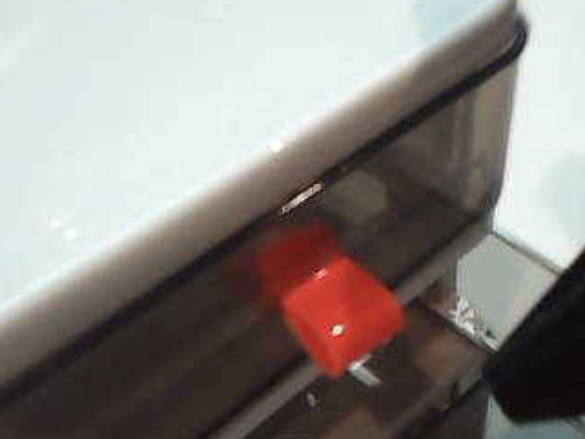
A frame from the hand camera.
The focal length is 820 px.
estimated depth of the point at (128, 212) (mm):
121
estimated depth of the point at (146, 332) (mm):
126
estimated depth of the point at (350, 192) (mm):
146
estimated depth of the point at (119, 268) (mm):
118
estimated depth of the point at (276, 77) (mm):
139
